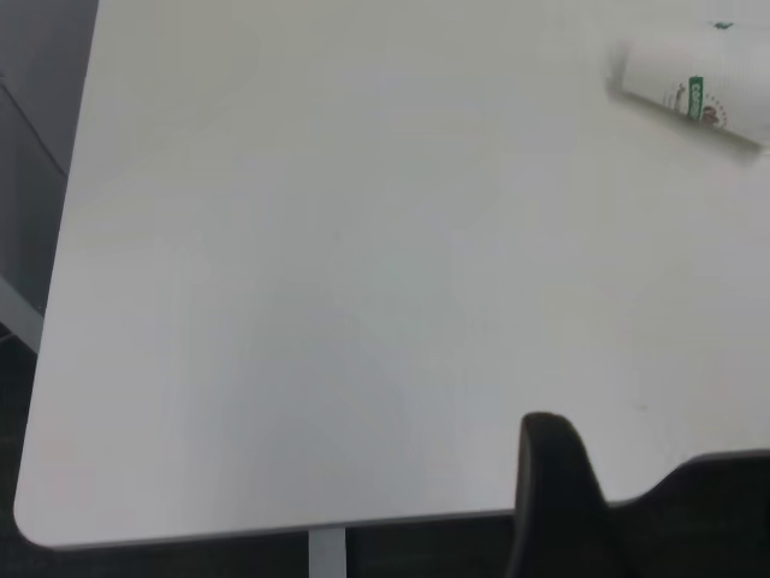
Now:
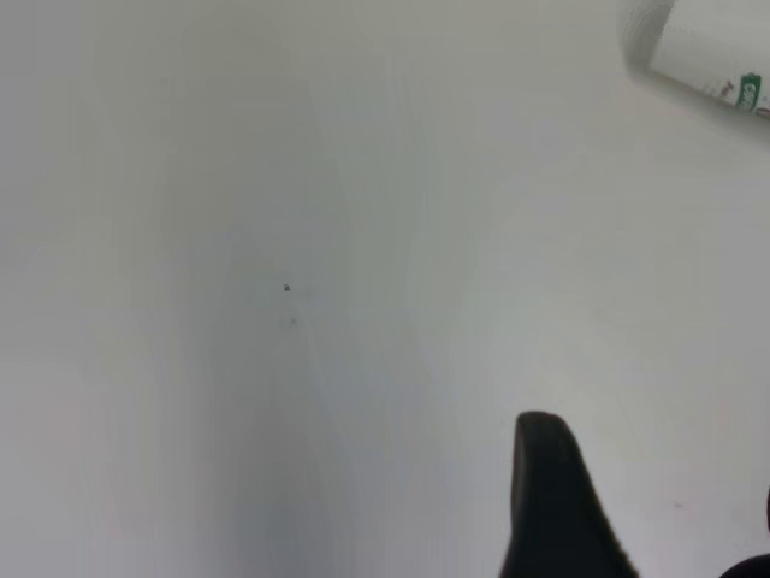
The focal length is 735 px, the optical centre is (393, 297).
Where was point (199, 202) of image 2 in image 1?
[276, 146]
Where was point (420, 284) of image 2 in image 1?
[442, 215]
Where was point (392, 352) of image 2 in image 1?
[414, 260]
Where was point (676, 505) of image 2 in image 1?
[646, 394]
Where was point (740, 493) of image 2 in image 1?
[702, 389]
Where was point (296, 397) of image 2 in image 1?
[331, 285]
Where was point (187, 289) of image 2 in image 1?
[256, 202]
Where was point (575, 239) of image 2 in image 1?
[571, 194]
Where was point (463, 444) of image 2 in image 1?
[466, 332]
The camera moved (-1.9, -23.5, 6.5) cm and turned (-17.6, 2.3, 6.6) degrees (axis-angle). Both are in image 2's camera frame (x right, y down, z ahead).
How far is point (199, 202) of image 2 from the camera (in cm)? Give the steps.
Same point in image 1: (276, 146)
Lens distortion: small
With the camera's turn undone = (276, 146) rotated by (17.6, -2.3, -6.6) degrees = (197, -97)
Disparity in y = -97 - 202 = -299 px
Pixels from centre = -97 - 297 = -394 px
Depth = (focal length * move down - pixels from centre * move ahead) / disparity = (735 * (-23.5) - (-394) * 6.5) / (-299) = (-17272.5 - (-2561)) / (-299) = -14711.5 / (-299) = 49.2 cm
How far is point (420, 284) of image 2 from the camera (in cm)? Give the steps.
Same point in image 1: (442, 215)
Lens distortion: small
With the camera's turn undone = (442, 215) rotated by (17.6, -2.3, -6.6) degrees = (391, -33)
Disparity in y = -33 - 284 = -317 px
Pixels from centre = -33 - 297 = -330 px
Depth = (focal length * move down - pixels from centre * move ahead) / disparity = (735 * (-23.5) - (-330) * 6.5) / (-317) = (-17272.5 - (-2145)) / (-317) = -15127.5 / (-317) = 47.7 cm
